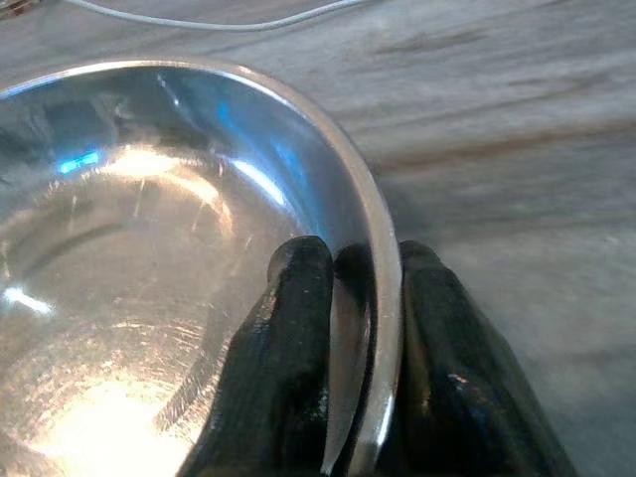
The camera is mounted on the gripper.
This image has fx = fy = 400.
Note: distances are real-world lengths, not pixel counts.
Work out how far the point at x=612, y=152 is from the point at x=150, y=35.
23.4 cm
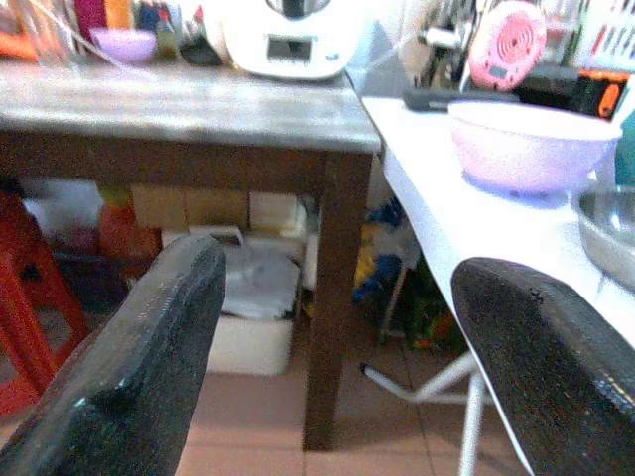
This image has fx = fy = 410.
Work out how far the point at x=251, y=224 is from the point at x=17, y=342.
59.4 cm
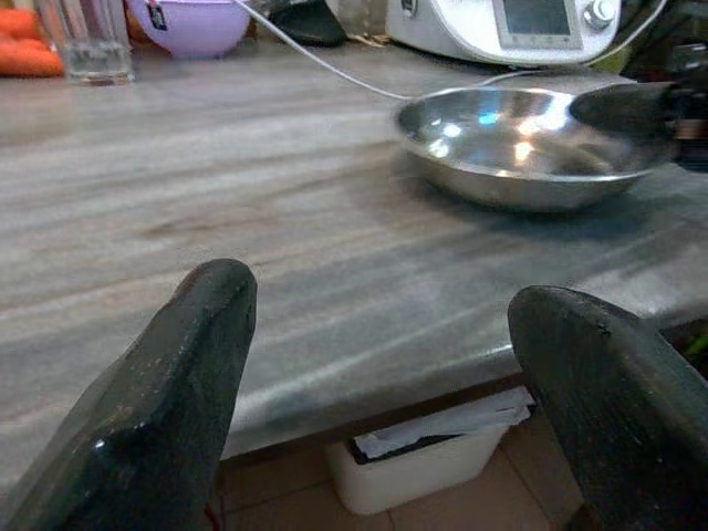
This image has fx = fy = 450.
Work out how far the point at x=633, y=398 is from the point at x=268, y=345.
12.2 cm
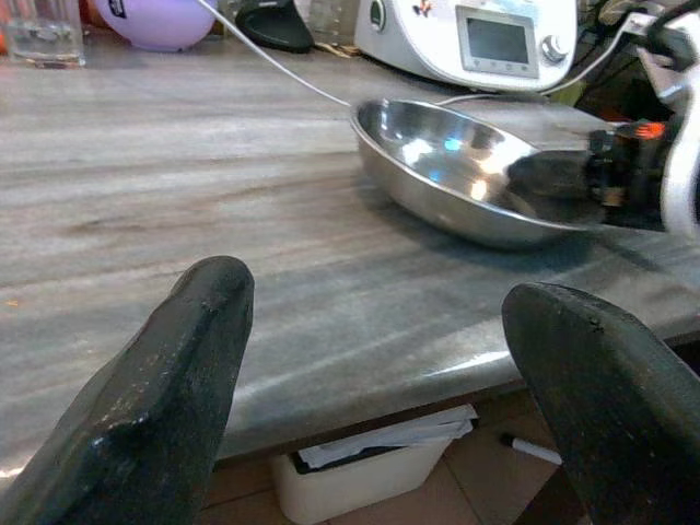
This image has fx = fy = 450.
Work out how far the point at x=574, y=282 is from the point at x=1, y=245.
26.4 cm
